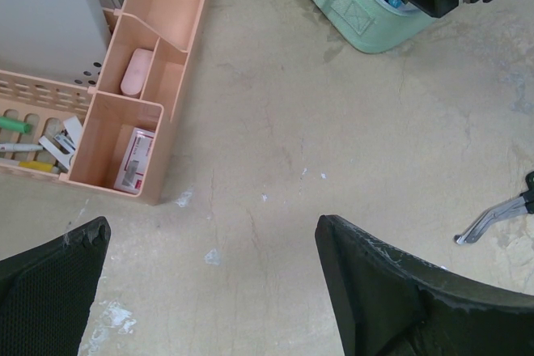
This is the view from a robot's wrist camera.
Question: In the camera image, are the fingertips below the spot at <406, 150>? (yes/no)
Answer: Yes.

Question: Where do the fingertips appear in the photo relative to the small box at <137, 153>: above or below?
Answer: Below.

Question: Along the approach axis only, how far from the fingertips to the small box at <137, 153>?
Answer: 0.173 meters.

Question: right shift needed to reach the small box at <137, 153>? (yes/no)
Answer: No.

